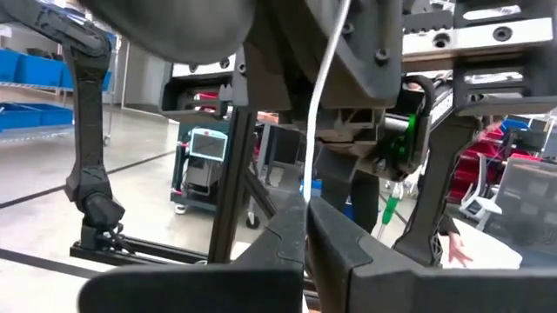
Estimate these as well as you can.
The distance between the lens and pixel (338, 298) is 0.067 meters.
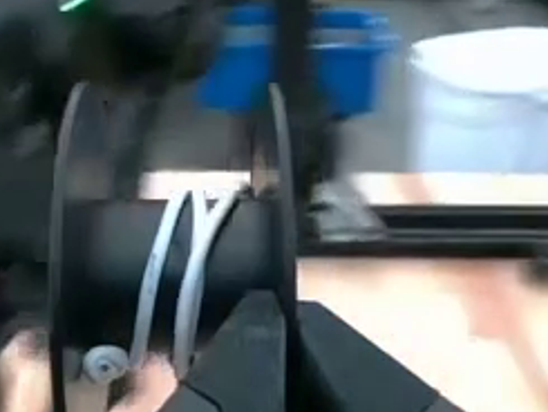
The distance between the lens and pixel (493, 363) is 0.587 meters.
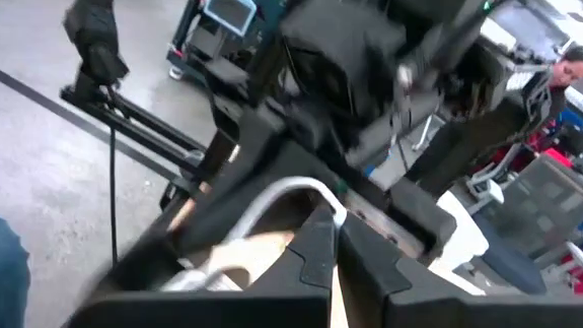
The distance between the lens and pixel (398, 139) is 0.209 meters.
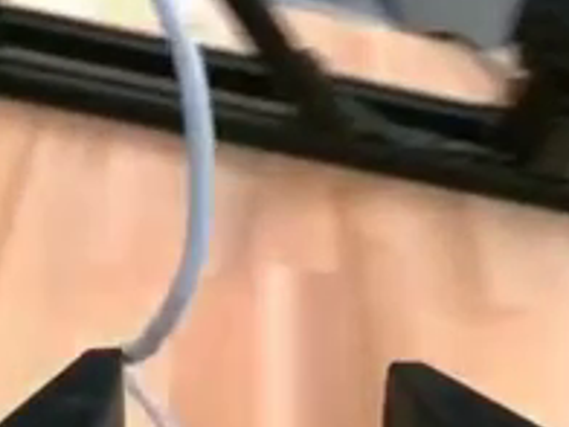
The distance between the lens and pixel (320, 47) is 0.676 meters.
